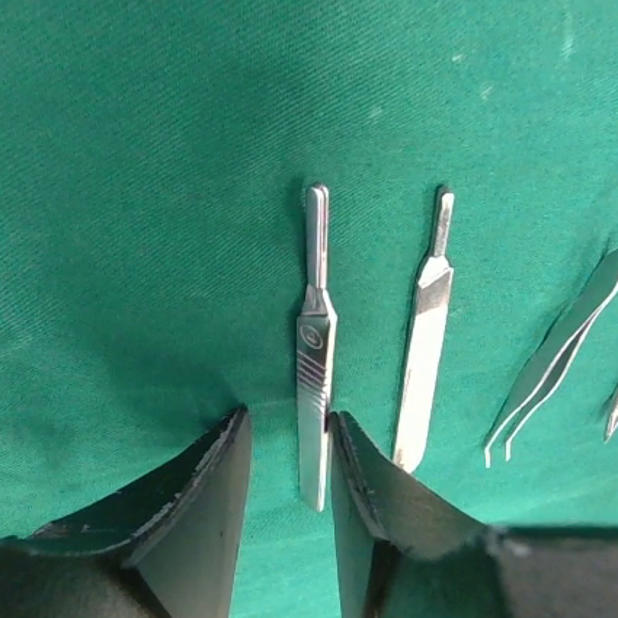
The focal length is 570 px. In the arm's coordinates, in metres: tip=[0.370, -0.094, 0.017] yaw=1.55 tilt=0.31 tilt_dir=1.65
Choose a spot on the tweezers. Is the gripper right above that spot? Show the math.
Tweezers: at (541, 374)
Going straight down, the gripper lands at: (286, 413)
Offset right in the image ~ 0.076 m
Offset up in the image ~ -0.006 m, ignoring height (the point only appears above the landing spot because of the viewpoint)
Image right, in the arm's axes = (cos(yaw), sin(yaw)) = (cos(1.55), sin(1.55)) = (0.021, 1.000)
Image up, in the arm's axes = (-sin(yaw), cos(yaw)) = (-1.000, 0.021)
Move = offset right * image right + offset up * image up = 0.076 * (0.021, 1.000) + (-0.006) * (-1.000, 0.021) = (0.008, 0.076) m
Target = tip + move = (0.370, -0.094) + (0.008, 0.076) = (0.378, -0.018) m
Distance to move = sqrt(0.008**2 + 0.076**2) = 0.076 m
Lined up (within 0.02 m)? 0.076 >= 0.02, so no
